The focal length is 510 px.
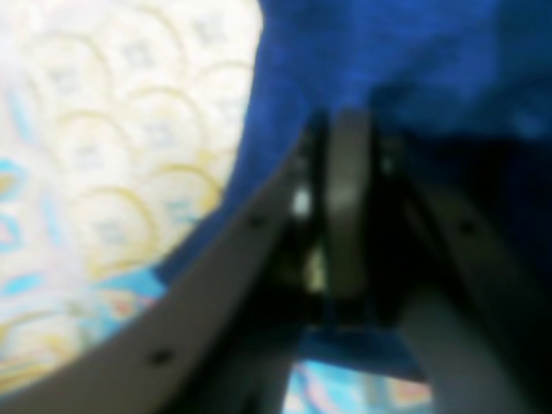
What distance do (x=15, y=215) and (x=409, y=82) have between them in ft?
0.508

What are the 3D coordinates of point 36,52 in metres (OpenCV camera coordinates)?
(-0.084, -0.056, 0.196)

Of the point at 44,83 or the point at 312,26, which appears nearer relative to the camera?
the point at 312,26

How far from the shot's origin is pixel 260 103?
16.9cm

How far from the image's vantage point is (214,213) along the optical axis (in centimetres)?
19.0

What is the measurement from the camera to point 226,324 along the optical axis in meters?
0.065

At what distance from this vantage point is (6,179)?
0.208 meters

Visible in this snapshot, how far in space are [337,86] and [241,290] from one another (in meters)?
0.098

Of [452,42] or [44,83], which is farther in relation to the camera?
[44,83]

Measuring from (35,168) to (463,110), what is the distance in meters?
0.155

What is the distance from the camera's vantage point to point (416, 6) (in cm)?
14.1

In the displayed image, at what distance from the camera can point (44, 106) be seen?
0.653ft

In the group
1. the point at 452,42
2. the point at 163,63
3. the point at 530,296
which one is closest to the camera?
the point at 530,296

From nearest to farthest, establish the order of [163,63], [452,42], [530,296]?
[530,296] → [452,42] → [163,63]

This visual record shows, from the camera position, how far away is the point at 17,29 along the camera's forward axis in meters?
0.196

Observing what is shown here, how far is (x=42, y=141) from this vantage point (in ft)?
0.662

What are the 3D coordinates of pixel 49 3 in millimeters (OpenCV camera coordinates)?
(-79, -72, 191)

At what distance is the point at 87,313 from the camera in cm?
20.9

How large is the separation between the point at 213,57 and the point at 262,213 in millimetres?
108

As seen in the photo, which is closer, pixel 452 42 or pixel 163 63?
pixel 452 42

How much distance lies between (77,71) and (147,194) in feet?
0.165

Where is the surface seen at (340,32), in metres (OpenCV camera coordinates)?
(0.019, -0.052, 0.148)

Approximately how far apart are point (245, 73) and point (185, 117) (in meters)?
0.027
